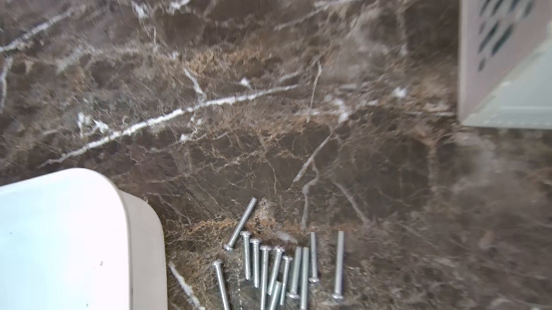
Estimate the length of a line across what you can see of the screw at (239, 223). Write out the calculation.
Physical size ~ 4.3 cm
Edge pixels: (226, 249), (253, 197)
Size in pixels = sqrt((253 - 226)**2 + (249 - 197)**2) = 59 px
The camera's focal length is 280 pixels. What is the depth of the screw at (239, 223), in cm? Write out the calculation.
Distance = focal length * physical size / size in pixels = 280 * 4.3 / 59 = 20.4 cm
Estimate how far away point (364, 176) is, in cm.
20.6
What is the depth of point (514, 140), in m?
0.184
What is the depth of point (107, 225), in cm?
25.5
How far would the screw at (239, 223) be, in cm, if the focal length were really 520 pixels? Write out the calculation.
Distance = focal length * physical size / size in pixels = 520 * 4.3 / 59 = 37.9 cm
